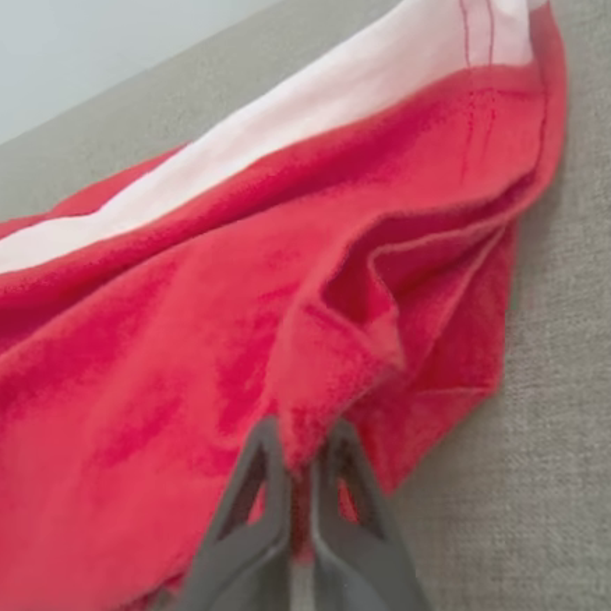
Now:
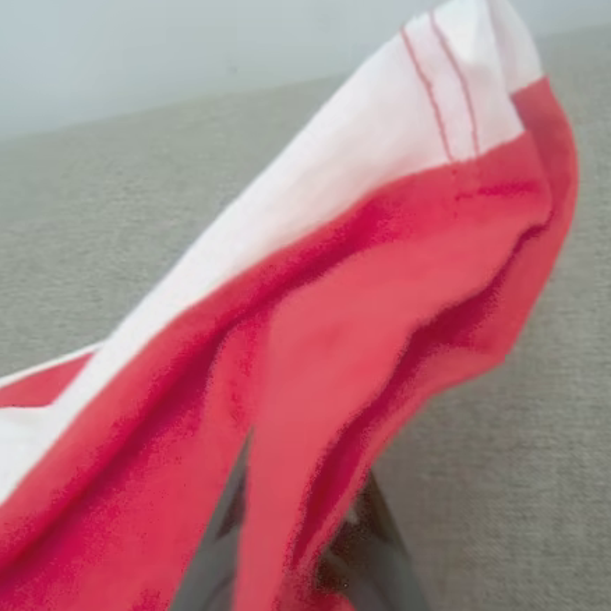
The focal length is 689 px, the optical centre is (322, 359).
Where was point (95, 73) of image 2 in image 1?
[238, 4]
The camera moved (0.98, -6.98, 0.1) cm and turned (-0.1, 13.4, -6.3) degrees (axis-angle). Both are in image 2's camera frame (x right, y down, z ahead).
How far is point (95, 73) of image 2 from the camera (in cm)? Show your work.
In image 1: (238, 4)
Lens distortion: small
Without the rotation = (238, 4) rotated by (0.1, -13.4, 6.3) degrees = (110, -32)
Disparity in y = -32 − 73 = -105 px
Pixels from centre = -32 − 359 = -391 px
Depth = (focal length × move down − pixels from centre × move ahead) / disparity = (689 × (-6.98) − (-391) × 0.1) / (-105) = (-4809.22 − (-39.1)) / (-105) = -4770.12 / (-105) = 45.4 cm
